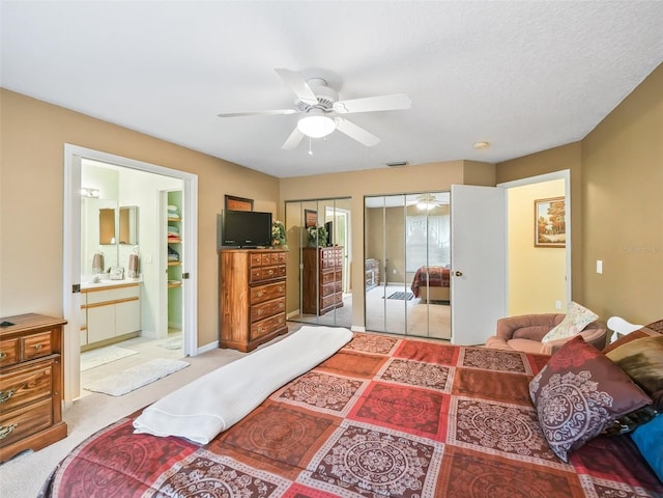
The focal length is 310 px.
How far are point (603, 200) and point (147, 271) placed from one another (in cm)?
552

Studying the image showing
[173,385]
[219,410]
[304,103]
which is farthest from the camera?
[173,385]

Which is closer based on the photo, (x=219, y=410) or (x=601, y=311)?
(x=219, y=410)

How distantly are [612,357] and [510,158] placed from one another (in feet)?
10.9

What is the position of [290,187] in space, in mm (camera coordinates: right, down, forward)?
(-709, -1068, 5336)

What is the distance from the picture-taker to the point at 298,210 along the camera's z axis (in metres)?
5.45

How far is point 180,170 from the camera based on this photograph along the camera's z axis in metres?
3.57

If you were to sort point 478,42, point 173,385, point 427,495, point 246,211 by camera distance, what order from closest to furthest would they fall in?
point 427,495 → point 478,42 → point 173,385 → point 246,211

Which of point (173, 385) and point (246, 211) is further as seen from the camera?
point (246, 211)

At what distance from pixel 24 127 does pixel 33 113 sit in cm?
13

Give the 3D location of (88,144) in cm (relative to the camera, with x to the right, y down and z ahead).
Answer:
(-213, -91, 270)

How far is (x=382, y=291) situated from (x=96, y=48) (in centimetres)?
423

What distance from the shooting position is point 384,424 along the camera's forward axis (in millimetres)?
1295

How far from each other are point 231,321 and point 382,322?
230 cm

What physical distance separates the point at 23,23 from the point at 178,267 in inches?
146

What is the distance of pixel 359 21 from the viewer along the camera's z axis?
1.54m

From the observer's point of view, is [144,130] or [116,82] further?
[144,130]

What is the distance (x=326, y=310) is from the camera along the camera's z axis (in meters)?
5.49

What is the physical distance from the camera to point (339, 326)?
199 inches

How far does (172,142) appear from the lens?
3447 millimetres

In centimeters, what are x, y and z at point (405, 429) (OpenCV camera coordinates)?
(30, 74, 127)

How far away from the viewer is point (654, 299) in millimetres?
2084

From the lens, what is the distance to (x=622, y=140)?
246 cm
